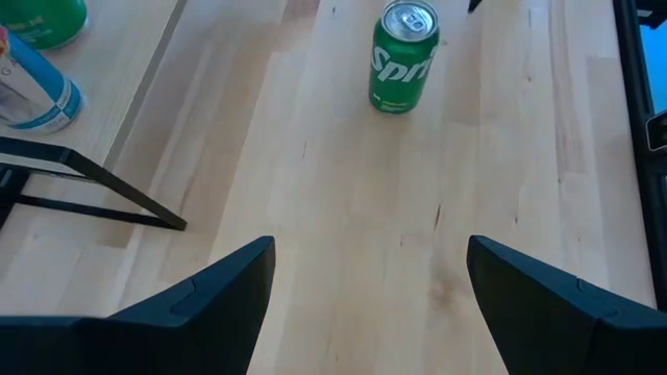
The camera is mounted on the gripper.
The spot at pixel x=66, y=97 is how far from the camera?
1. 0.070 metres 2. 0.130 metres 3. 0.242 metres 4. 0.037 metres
3
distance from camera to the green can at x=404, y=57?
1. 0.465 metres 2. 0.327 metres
2
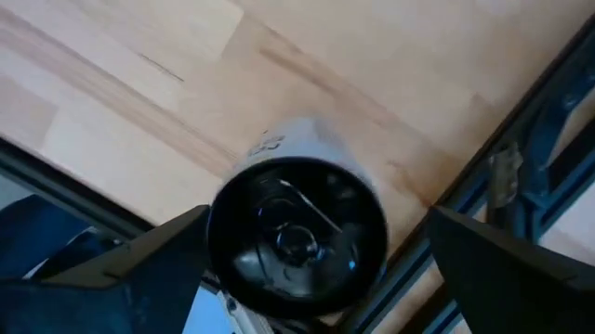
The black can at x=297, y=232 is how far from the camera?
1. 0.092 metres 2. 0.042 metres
1
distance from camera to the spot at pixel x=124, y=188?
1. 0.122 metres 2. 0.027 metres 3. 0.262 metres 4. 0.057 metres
3
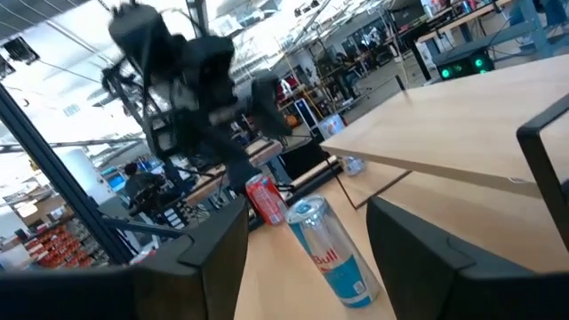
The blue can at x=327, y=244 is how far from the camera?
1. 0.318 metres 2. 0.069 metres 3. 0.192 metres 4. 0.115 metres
1
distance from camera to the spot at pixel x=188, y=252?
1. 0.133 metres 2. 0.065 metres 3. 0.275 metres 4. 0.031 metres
2
